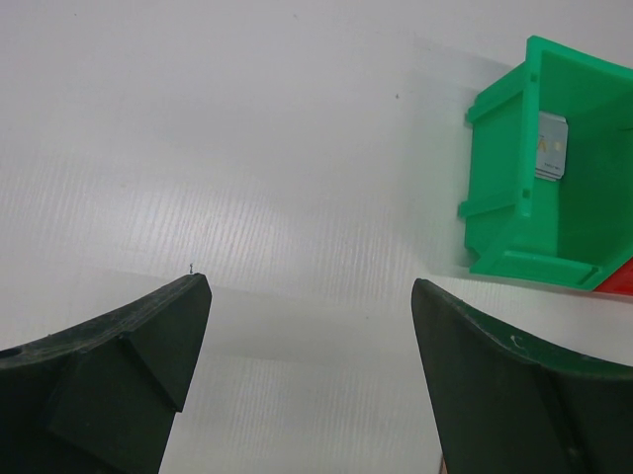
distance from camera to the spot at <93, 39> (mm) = 286
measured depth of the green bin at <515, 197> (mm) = 275
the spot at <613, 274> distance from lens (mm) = 320
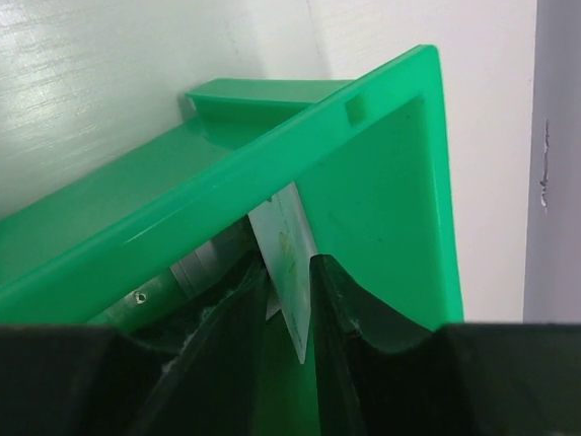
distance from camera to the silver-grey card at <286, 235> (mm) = 145
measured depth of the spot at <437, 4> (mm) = 219
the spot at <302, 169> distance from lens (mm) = 77
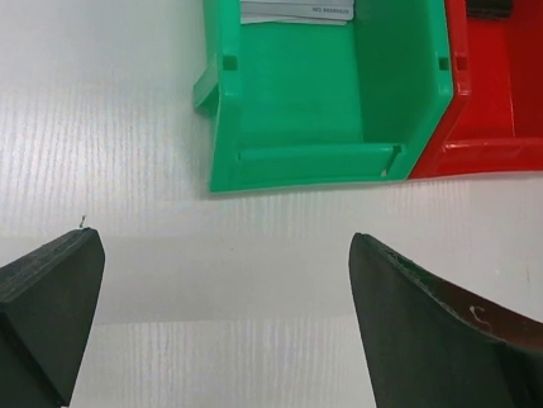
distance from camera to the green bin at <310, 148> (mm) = 264
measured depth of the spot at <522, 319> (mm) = 86
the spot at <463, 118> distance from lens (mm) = 346
